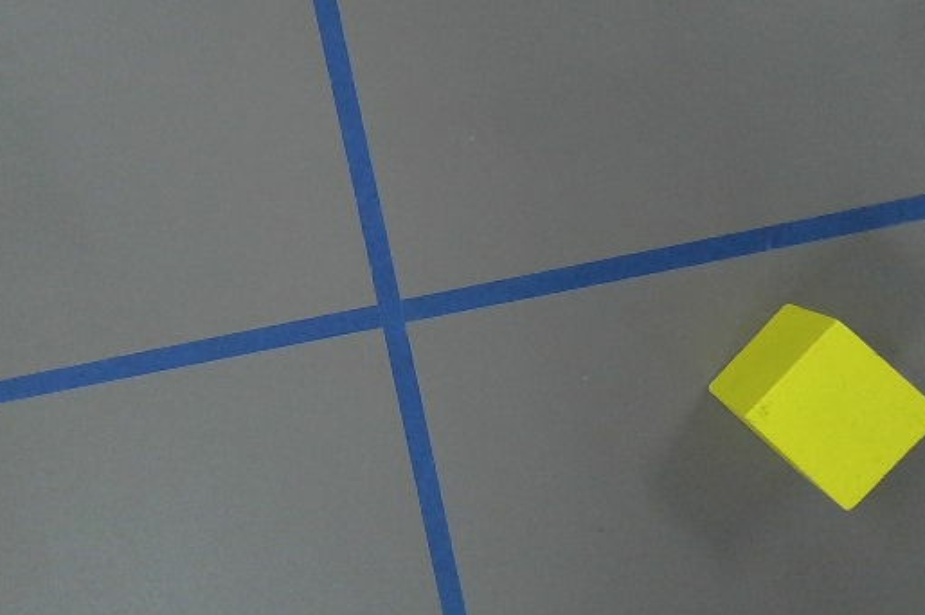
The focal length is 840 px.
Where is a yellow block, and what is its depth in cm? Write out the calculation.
Location: (808, 385)
Edge pixels: (779, 451), (872, 348)
Size in the image = √((872 - 779)² + (451 - 348)²) = 139 px
Actual size ≈ 4.9 cm
Distance from the camera = focal length · actual size / size in the image = 840 · 4.9 / 139 = 29.6 cm
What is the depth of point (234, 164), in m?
0.361
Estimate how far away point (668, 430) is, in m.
0.352
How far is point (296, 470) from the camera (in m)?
0.365
